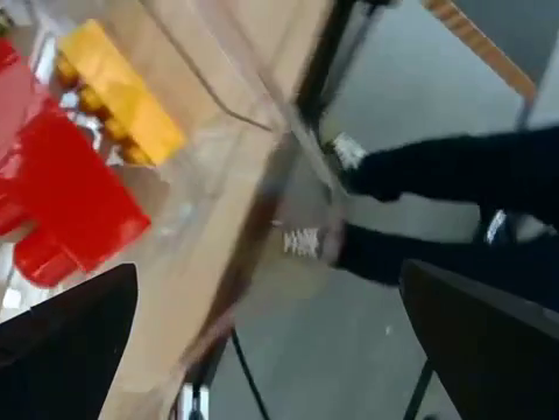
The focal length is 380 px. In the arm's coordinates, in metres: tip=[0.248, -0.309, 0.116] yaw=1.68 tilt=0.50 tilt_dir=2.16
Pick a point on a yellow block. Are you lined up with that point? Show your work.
Yellow block: pixel (120, 95)
Going straight down, the gripper lands at: (164, 222)
Offset right in the image ≈ -0.026 m
Offset up in the image ≈ 0.064 m
Image right, in the arm's axes = (cos(yaw), sin(yaw)) = (cos(1.68), sin(1.68)) = (-0.109, 0.994)
Image up, in the arm's axes = (-sin(yaw), cos(yaw)) = (-0.994, -0.109)
Move = offset right × image right + offset up × image up = -0.026 × (-0.109, 0.994) + 0.064 × (-0.994, -0.109) = (-0.061, -0.033) m
New position = tip + move = (0.248, -0.309) + (-0.061, -0.033) = (0.187, -0.342) m
Distance to move = √((-0.061)² + (-0.033)²) = 0.069 m
Lined up (within 0.02 m)? 0.069 ≥ 0.02, so no
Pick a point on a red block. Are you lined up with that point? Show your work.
Red block: pixel (26, 163)
Going straight down, the gripper lands at: (164, 222)
Offset right in the image ≈ -0.066 m
Offset up in the image ≈ 0.033 m
Image right, in the arm's axes = (cos(yaw), sin(yaw)) = (cos(1.68), sin(1.68)) = (-0.109, 0.994)
Image up, in the arm's axes = (-sin(yaw), cos(yaw)) = (-0.994, -0.109)
Move = offset right × image right + offset up × image up = -0.066 × (-0.109, 0.994) + 0.033 × (-0.994, -0.109) = (-0.026, -0.069) m
New position = tip + move = (0.248, -0.309) + (-0.026, -0.069) = (0.222, -0.378) m
Distance to move = √((-0.026)² + (-0.069)²) = 0.074 m
Lined up (within 0.02 m)? 0.074 ≥ 0.02, so no
